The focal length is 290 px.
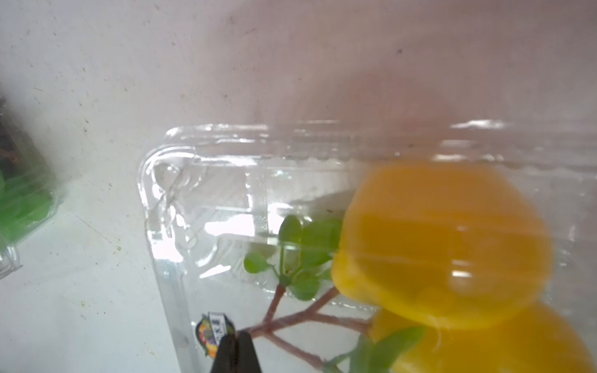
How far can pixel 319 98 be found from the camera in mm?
135

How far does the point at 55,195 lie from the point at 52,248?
0.066 meters

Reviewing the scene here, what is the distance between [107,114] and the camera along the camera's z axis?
6.07 inches

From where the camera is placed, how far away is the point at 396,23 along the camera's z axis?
0.396 ft

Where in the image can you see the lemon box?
[220,193]

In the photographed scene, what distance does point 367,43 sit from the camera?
12.5cm

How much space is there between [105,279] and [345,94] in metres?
0.228

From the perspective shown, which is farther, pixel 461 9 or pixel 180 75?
pixel 180 75

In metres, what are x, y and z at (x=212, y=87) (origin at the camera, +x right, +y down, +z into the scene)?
(-0.044, -0.046, 0.140)

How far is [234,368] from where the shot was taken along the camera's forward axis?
0.075 m

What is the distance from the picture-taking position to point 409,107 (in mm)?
132

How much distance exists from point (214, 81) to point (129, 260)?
0.149 meters

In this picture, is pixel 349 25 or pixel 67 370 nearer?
pixel 349 25

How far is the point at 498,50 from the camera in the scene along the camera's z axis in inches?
4.75

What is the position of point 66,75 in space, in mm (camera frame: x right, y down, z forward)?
(-136, -61, 147)

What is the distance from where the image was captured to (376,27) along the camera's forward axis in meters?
0.122

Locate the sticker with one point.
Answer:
(212,326)

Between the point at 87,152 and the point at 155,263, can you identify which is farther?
the point at 155,263
